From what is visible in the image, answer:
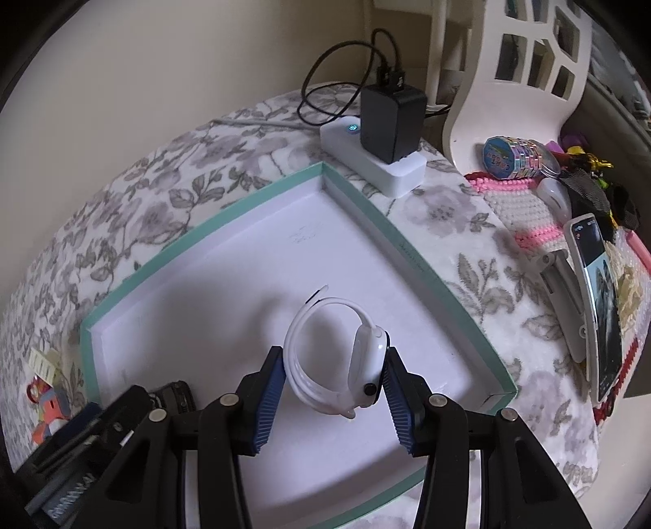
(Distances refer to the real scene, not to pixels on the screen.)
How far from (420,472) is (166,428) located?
135mm

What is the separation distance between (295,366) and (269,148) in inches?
10.16

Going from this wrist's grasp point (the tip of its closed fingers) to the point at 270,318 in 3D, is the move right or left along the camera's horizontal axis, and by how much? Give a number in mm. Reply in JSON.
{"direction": "left", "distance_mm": 44}

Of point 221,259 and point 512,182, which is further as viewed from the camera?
point 512,182

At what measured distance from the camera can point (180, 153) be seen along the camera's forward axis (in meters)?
0.292

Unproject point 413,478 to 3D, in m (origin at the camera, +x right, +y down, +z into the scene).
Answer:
(0.048, 0.111, 0.108)

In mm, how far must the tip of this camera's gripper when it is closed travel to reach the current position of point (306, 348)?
40

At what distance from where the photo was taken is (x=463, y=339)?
0.490 feet

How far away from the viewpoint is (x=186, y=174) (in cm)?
26.4

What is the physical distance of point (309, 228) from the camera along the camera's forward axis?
205 millimetres

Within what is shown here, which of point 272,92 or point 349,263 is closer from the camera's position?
point 349,263

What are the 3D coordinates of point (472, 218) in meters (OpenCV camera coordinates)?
(0.135, -0.065, 0.203)

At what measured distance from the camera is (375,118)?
0.166 m

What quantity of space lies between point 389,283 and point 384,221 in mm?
45

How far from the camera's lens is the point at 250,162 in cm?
25.4

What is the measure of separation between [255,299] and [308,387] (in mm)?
90

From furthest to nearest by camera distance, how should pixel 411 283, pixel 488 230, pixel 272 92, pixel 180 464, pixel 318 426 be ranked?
1. pixel 272 92
2. pixel 488 230
3. pixel 411 283
4. pixel 318 426
5. pixel 180 464

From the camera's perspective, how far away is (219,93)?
316 mm

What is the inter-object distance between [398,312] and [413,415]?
10.5 centimetres

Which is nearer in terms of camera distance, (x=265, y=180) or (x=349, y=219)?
(x=349, y=219)

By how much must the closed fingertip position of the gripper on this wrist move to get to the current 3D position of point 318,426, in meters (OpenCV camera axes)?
(-0.008, 0.053, 0.013)

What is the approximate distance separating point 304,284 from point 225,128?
1.003ft

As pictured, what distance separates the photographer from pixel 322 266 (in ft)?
0.620

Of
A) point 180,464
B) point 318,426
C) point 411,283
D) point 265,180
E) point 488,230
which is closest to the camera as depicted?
point 180,464

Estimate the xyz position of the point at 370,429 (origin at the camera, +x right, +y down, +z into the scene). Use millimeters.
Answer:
(26, 90, 139)

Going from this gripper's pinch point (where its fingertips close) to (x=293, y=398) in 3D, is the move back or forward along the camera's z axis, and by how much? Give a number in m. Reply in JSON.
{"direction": "forward", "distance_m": 0.022}

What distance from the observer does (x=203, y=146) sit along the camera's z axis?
0.950ft
